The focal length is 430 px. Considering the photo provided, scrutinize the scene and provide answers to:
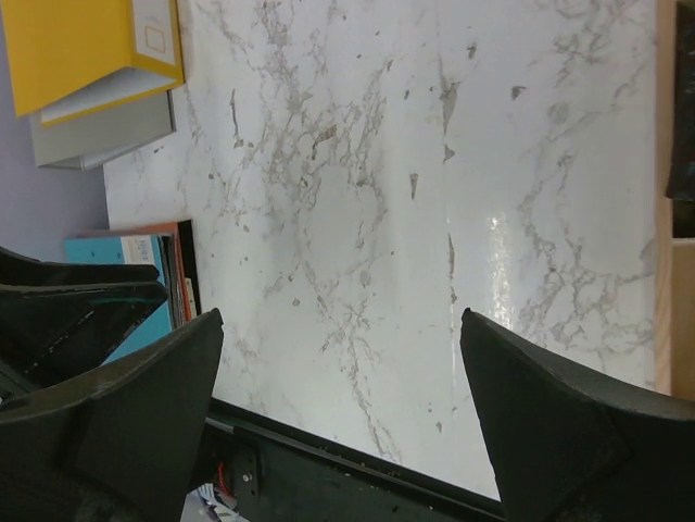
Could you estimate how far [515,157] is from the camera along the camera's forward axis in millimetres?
287

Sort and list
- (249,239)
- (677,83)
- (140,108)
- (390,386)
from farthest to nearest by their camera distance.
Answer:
(140,108) → (249,239) → (390,386) → (677,83)

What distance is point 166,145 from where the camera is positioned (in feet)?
1.81

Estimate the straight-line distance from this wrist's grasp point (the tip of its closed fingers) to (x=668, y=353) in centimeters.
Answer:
17.3

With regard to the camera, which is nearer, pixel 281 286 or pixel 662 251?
pixel 662 251

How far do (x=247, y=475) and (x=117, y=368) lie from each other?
0.47m

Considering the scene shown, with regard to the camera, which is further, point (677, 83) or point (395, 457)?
point (395, 457)

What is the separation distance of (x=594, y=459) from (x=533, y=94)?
0.859 ft

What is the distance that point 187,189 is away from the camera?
53.4 centimetres

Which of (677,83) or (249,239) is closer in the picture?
(677,83)

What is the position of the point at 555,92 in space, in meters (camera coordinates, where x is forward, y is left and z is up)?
(0.267, -0.133, 0.107)

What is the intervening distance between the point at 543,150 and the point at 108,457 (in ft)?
0.93

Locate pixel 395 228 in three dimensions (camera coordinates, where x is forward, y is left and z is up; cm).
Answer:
(35.2, -4.1, 2.7)

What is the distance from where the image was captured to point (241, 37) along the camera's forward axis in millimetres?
441

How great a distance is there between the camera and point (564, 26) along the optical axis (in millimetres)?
260

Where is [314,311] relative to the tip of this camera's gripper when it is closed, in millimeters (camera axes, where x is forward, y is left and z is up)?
(271, 29, -28)

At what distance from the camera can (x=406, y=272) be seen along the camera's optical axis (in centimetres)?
35.0

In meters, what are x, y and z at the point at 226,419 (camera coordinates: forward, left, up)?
(0.540, 0.152, -0.201)

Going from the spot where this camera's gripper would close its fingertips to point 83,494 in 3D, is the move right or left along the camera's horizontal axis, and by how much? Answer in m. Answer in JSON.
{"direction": "left", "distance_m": 0.042}

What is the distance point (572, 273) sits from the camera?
0.896 feet

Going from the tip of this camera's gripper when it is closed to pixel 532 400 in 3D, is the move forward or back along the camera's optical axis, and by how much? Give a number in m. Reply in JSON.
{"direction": "back", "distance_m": 0.055}

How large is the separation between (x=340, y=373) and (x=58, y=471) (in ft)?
1.17

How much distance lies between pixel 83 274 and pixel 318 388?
0.24 m

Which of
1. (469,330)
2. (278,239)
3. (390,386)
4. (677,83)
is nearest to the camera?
(469,330)

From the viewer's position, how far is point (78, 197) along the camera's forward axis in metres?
0.71

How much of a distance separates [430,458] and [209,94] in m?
0.44

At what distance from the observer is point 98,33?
18.41 inches
